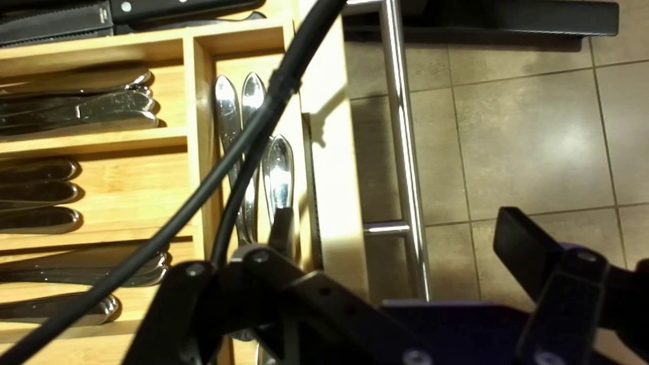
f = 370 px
1. How far apart are the cutlery at column 279, row 167 and the floor tiles at column 532, row 142 in real space, point to point, in cm?
89.7 centimeters.
2. Quick one: depth of the cutlery at column 279, row 167, in cm?
22.0 centimeters.
3. Which lies at the greater depth: the spot at column 171, row 177 or the floor tiles at column 532, row 142?
The floor tiles at column 532, row 142.
